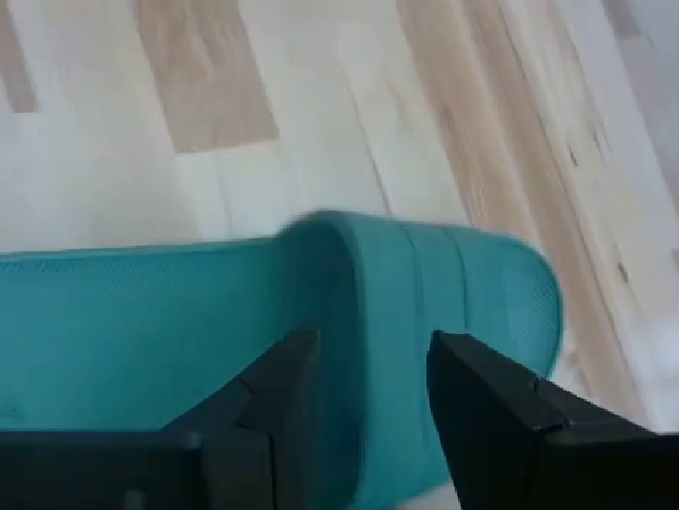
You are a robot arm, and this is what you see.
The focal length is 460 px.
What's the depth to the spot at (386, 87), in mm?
239
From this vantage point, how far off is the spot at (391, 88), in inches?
9.4
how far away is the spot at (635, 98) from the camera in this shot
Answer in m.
0.323
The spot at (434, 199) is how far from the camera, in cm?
23.8
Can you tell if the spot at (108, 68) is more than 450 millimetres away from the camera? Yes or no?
no
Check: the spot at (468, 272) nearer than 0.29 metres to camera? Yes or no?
yes
